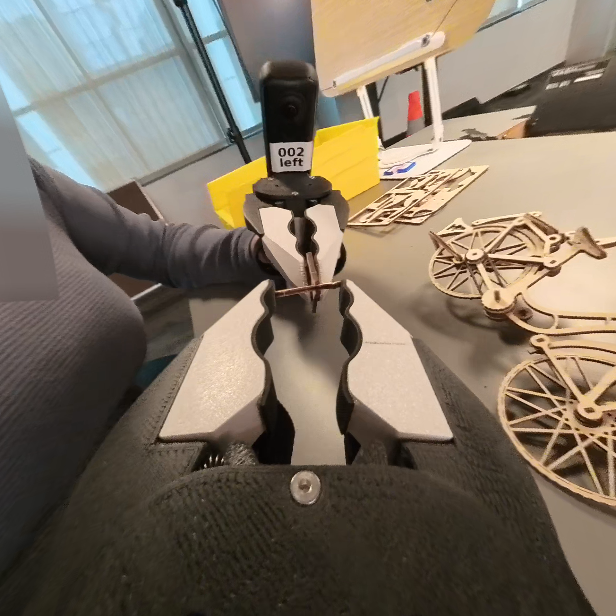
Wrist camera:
depth of point (257,76) (mm) ... 1125
depth of point (340,389) (mm) ... 79
depth of point (516,343) (mm) ... 167
depth of point (604,38) (mm) ... 3093
depth of point (216,348) (mm) ... 90
depth of point (241,101) (mm) ... 2330
